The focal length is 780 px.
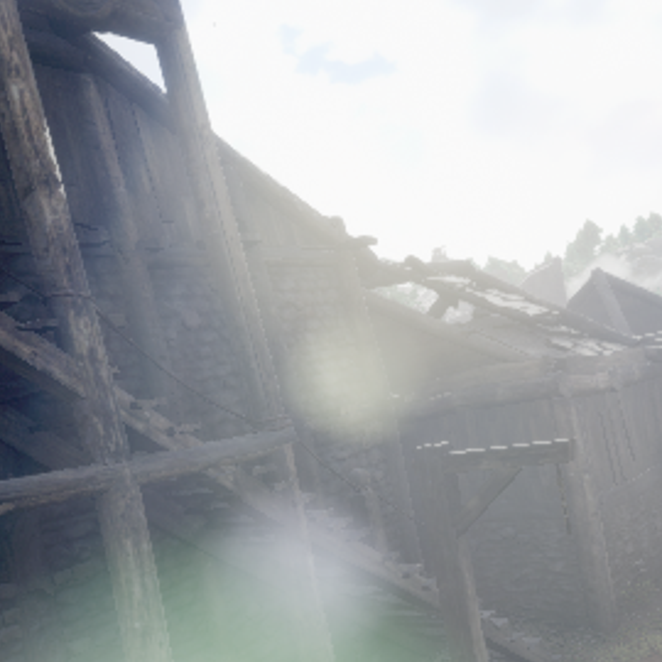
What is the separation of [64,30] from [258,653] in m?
8.84

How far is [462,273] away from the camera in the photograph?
21932mm

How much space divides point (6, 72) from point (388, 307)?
11.4 meters

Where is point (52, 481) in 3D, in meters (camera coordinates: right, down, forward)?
(-2.51, 1.38, 6.93)

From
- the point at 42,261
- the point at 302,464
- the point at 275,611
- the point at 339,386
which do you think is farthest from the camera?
the point at 339,386

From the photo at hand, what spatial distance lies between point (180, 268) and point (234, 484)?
426cm

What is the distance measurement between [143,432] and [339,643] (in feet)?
20.6

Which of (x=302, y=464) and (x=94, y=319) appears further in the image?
(x=302, y=464)

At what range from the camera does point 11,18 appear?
7.94 meters

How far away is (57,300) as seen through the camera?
760 centimetres

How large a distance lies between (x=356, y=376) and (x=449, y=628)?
7223 millimetres

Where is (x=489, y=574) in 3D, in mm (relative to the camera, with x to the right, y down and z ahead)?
(3425, 5311, 16329)

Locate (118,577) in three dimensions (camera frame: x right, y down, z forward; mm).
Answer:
(-2044, 2385, 7256)

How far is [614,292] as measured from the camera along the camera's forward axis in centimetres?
2909

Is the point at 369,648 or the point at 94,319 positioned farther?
the point at 369,648

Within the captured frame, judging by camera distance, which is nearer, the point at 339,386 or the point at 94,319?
the point at 94,319

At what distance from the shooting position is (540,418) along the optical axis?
1580cm

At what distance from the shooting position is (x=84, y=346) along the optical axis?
758 centimetres

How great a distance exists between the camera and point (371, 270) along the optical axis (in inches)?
604

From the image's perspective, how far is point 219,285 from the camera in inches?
373

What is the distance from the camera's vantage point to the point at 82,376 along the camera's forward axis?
7531 mm

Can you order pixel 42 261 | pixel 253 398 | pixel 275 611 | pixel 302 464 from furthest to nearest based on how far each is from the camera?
1. pixel 302 464
2. pixel 275 611
3. pixel 253 398
4. pixel 42 261

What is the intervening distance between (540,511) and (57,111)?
1121 cm
